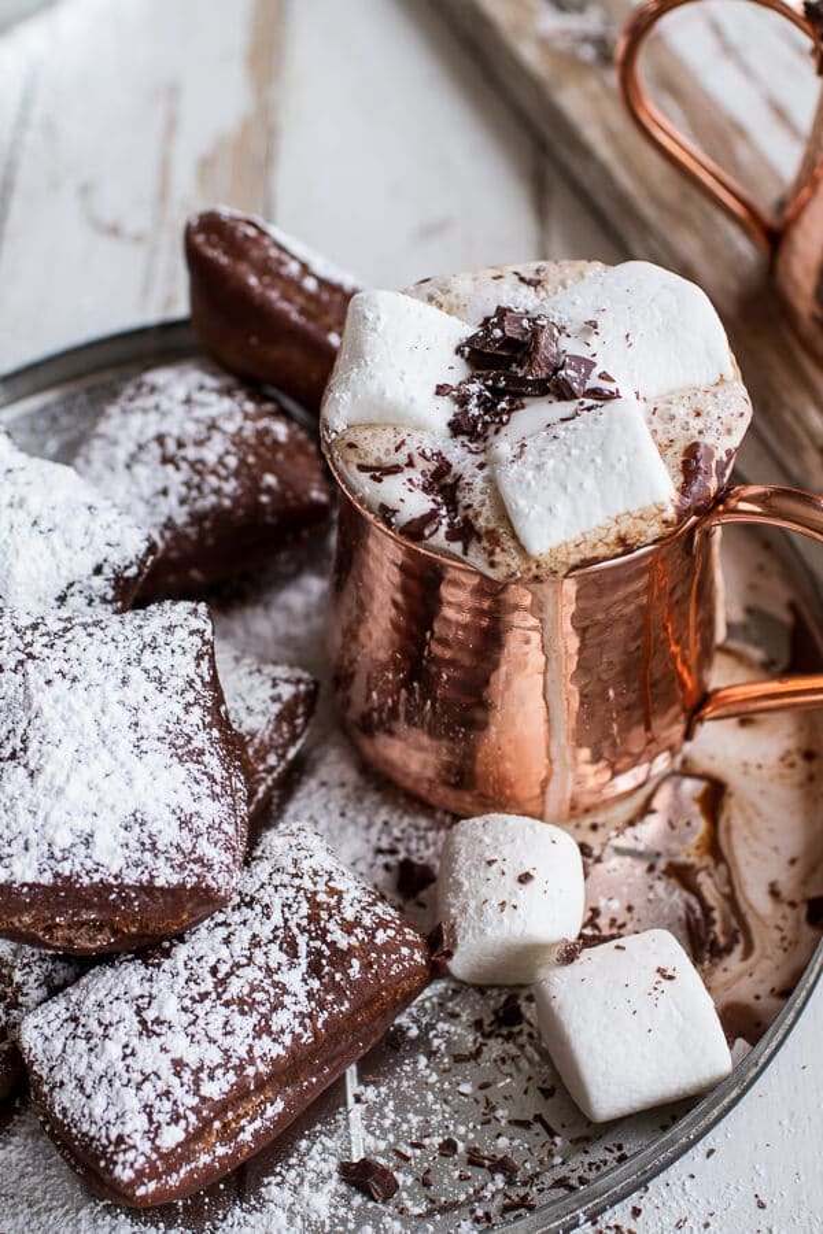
Q: Along its longest axis, how long is the square pastry at (221, 1026)?
A: 30 cm
B: 3 cm
C: 7 cm
D: 14 cm
A: C
Q: Is the width of the marshmallow at (631, 1026) above 8.1 cm?
A: No
B: Yes
A: A
Q: Work out how far the marshmallow at (631, 1026) is from the camera's viewpoint.
A: 26 cm
B: 37 cm
A: B
